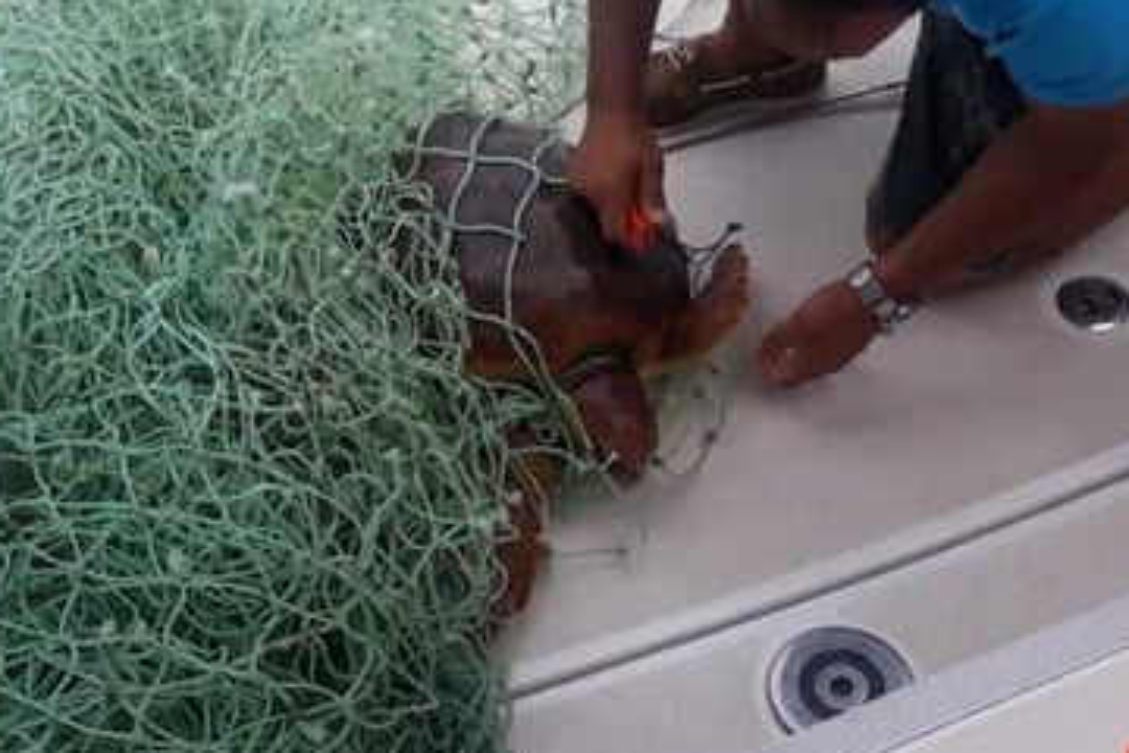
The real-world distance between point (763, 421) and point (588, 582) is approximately 0.29 m.
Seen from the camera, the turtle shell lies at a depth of 2.06 m.
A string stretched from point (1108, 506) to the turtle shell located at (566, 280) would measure 0.63 m.
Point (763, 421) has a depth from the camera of 2.19 m.
